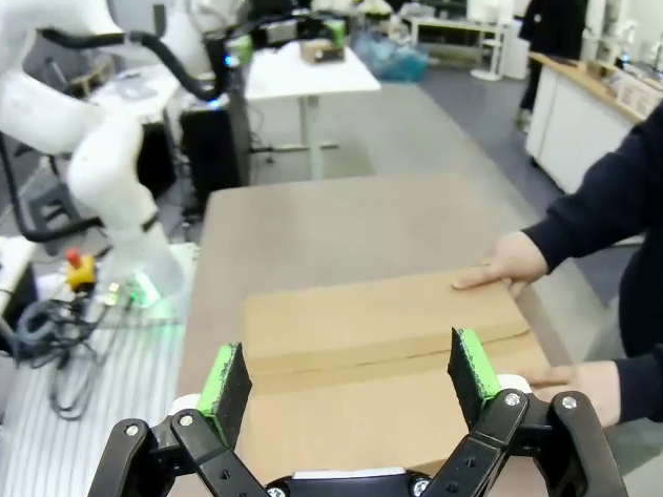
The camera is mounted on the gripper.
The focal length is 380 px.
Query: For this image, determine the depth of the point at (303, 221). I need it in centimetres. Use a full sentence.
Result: The z-distance from the camera to the point at (303, 221) is 76.2 centimetres.
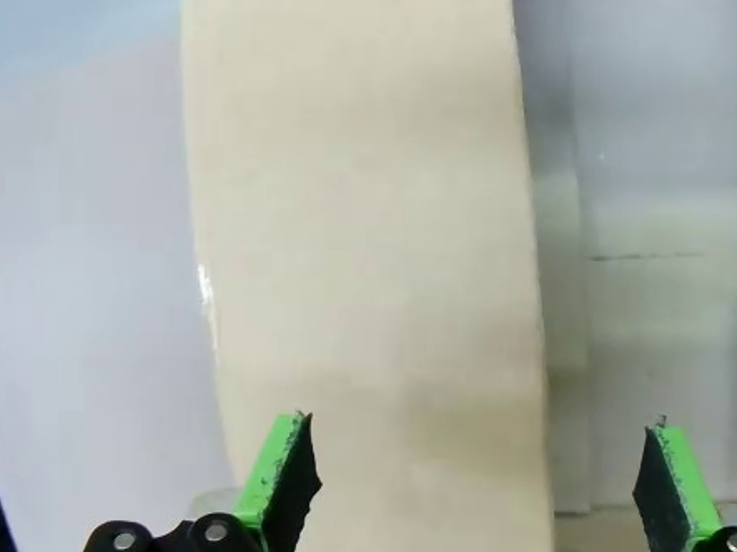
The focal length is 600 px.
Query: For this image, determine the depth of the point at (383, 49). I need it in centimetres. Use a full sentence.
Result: The z-distance from the camera to the point at (383, 49) is 14.6 centimetres.
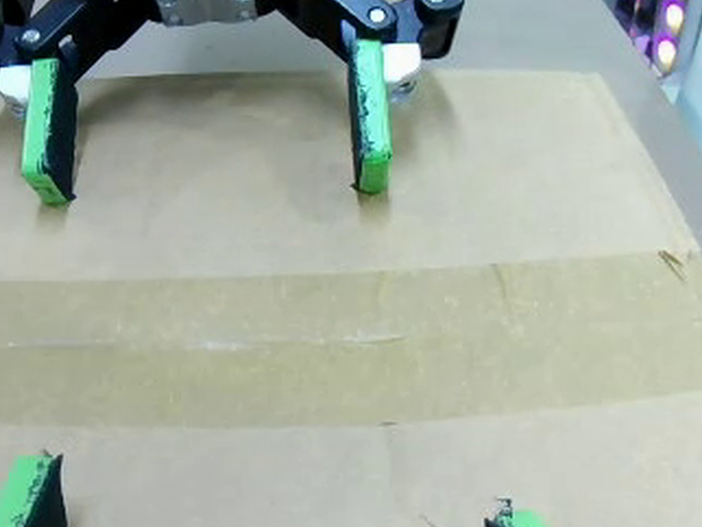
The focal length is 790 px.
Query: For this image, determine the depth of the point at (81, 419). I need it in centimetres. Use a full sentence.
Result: The z-distance from the camera to the point at (81, 419) is 16.6 centimetres.
